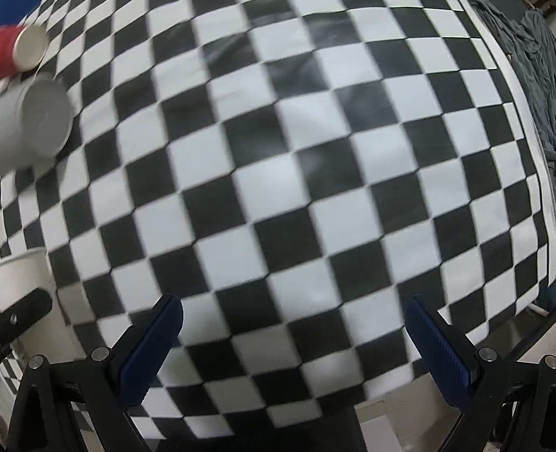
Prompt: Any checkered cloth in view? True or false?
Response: true

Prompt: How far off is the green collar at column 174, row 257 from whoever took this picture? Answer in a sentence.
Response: I can't tell, because I don't see any green collar.

